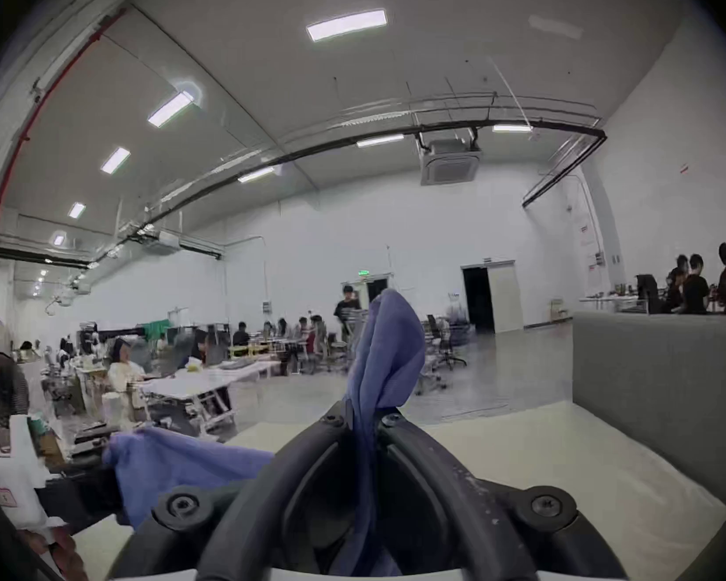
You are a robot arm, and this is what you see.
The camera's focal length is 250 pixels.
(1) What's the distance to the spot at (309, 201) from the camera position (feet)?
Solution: roughly 23 ft
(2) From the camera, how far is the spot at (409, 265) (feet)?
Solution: roughly 21 ft
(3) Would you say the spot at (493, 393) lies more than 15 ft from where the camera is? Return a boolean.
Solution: false
